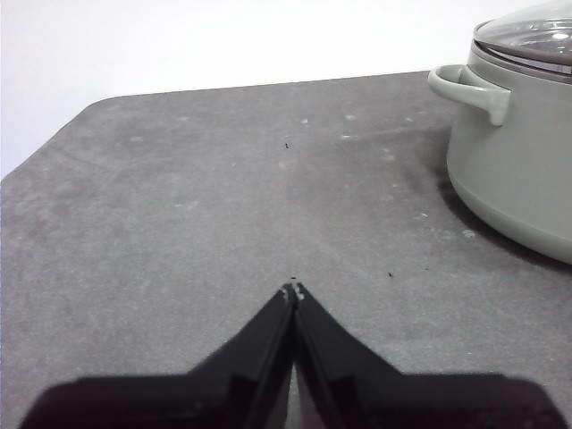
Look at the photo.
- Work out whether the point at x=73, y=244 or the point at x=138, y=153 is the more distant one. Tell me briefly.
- The point at x=138, y=153 is the more distant one.
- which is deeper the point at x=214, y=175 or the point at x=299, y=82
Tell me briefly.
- the point at x=299, y=82
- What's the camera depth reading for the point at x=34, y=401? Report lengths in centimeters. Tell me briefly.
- About 24.0 centimetres from the camera.
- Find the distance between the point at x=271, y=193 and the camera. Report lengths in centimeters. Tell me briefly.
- Depth: 41.8 centimetres.
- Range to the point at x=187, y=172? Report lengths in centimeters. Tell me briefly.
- 47.1 centimetres.
